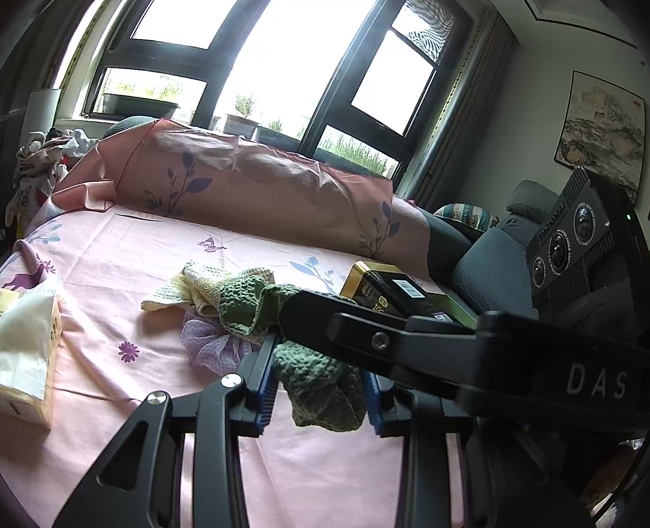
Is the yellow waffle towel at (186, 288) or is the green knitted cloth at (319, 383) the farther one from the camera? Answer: The yellow waffle towel, by depth.
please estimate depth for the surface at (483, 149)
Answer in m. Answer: Roughly 1.319 m.
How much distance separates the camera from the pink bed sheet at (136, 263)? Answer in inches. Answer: About 12.2 in.
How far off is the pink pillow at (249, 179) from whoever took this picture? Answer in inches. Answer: Estimated at 22.7 in.
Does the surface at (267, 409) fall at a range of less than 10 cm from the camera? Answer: yes
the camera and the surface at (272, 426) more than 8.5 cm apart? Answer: yes
